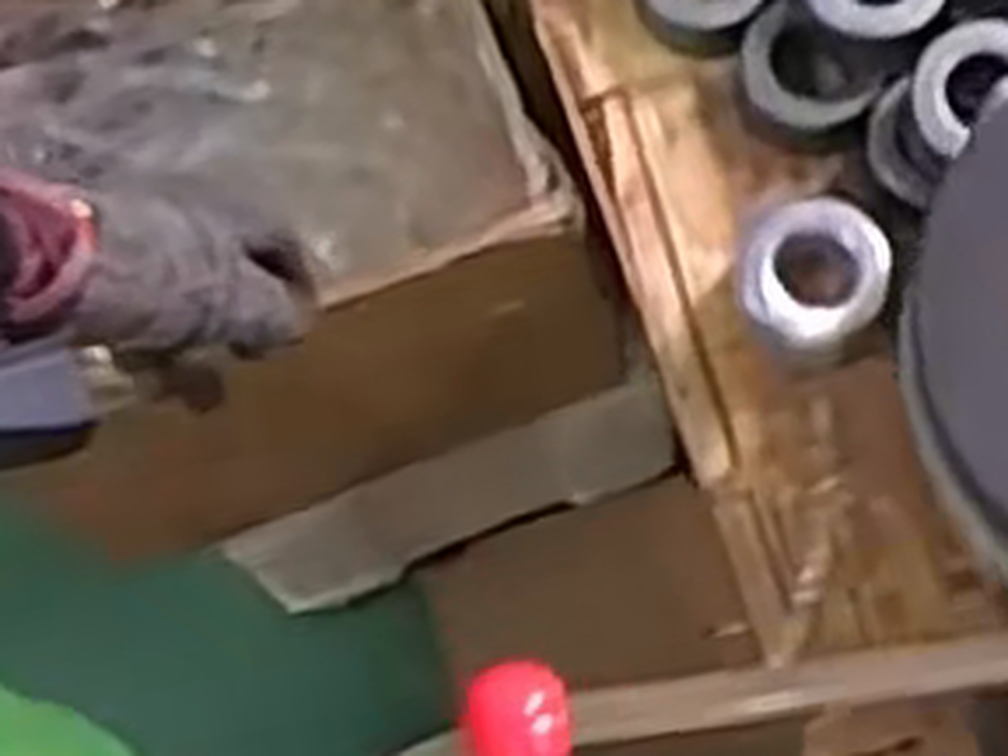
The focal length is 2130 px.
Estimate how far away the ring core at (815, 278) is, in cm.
86.5
